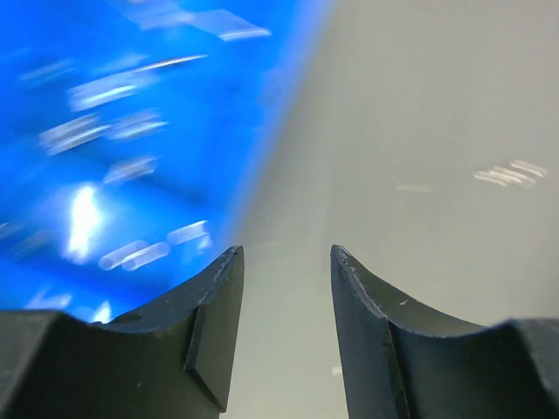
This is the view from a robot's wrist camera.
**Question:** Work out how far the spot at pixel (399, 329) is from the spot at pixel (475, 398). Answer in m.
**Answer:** 0.021

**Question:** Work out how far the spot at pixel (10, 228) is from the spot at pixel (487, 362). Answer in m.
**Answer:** 0.340

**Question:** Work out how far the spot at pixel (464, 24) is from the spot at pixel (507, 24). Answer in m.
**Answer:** 0.048

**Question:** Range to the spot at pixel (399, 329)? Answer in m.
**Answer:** 0.062

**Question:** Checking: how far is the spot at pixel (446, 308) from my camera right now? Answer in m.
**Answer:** 0.337

